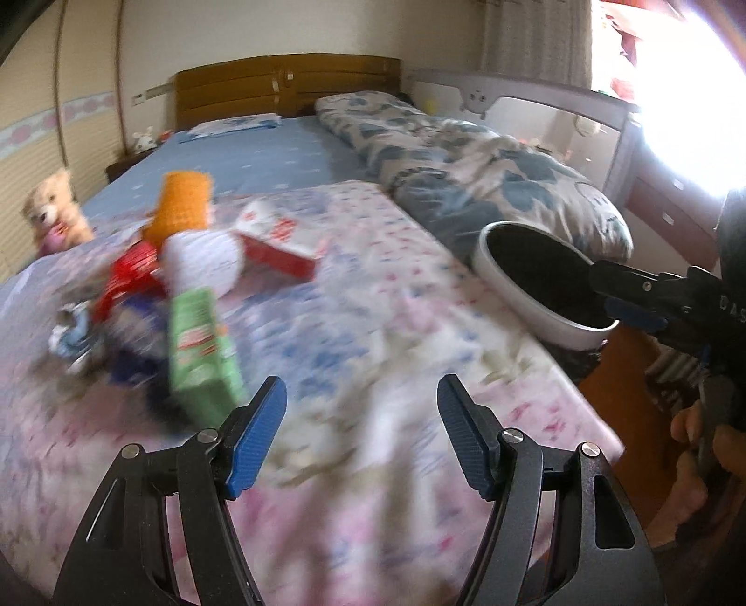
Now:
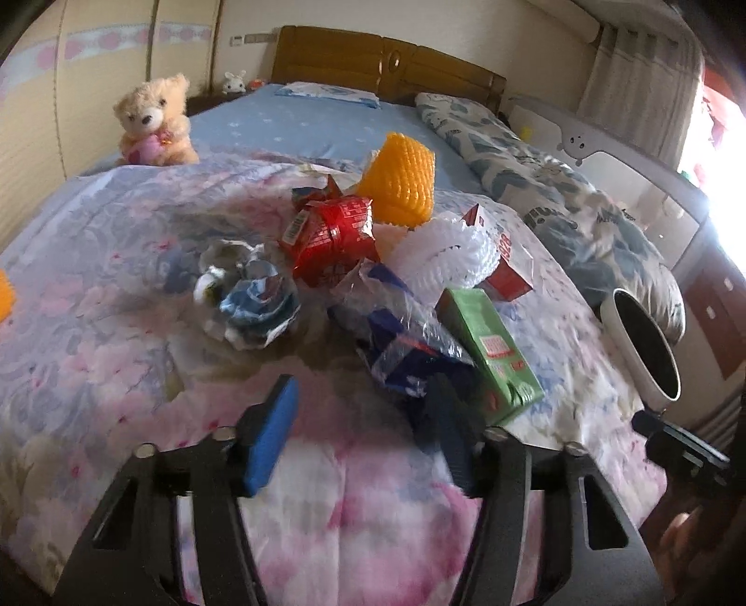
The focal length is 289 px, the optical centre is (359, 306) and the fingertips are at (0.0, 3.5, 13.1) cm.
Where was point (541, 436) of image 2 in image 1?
[307, 425]
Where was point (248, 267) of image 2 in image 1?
[74, 321]
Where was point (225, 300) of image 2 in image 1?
[62, 348]
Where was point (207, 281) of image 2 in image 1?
[56, 338]
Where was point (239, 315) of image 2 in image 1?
[68, 355]
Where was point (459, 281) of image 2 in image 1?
[192, 285]
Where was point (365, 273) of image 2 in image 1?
[119, 305]
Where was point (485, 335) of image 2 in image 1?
[190, 328]
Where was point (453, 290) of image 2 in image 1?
[182, 295]
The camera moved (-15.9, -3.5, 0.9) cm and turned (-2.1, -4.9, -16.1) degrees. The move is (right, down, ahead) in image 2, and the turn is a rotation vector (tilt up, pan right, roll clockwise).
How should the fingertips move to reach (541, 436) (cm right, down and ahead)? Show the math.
Same point in image 1: (307, 425)
Lens distortion: too large to triangulate
Depth ≈ 15.5 cm
Right of the camera ≈ 12.6 cm
Down from the camera ≈ 9.0 cm
From the fingertips = (right, down, depth) − fingertips = (12.6, 9.0, 15.5) − (0.0, 3.5, 13.1) = (12.6, 5.5, 2.4) cm
If I closed now, would that point be between the fingertips? no
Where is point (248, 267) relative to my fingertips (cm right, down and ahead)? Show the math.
Same point in image 1: (74, 321)
Lens distortion: too large to triangulate
Depth ≈ 16.5 cm
Right of the camera ≈ -6.7 cm
Down from the camera ≈ -2.4 cm
From the fingertips = (right, down, depth) − fingertips = (-6.7, -2.4, 16.5) − (0.0, 3.5, 13.1) = (-6.7, -5.9, 3.4) cm
If I closed now, would that point be between the fingertips? no
